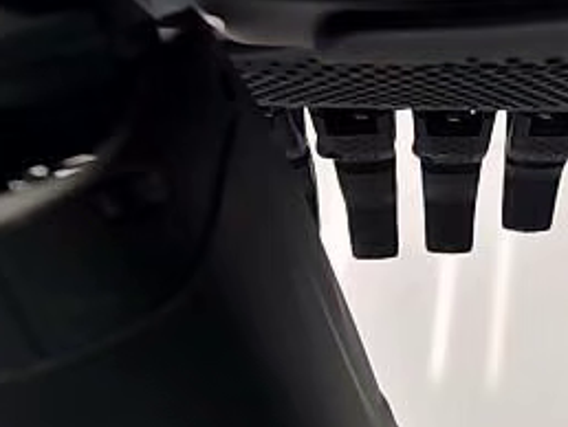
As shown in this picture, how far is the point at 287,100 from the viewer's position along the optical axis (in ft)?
0.341

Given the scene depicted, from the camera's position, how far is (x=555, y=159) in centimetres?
15.9

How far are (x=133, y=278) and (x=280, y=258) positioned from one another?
1.5 centimetres

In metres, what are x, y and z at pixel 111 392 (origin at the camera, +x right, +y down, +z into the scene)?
(-0.014, 0.015, 0.062)

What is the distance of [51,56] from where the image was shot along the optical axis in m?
0.060

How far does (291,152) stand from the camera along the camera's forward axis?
0.464 ft

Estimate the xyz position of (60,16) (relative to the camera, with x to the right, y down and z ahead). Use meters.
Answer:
(-0.018, -0.016, 0.059)

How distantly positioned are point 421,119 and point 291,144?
1.17 inches

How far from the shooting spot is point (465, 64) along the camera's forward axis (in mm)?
84

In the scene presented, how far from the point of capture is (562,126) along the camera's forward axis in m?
0.142

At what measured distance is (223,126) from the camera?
0.213 ft

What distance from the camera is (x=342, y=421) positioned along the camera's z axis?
73 mm

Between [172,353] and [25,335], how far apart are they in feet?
0.037

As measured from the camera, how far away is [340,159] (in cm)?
16.0

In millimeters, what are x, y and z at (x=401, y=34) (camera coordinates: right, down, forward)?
(12, -18, 67)
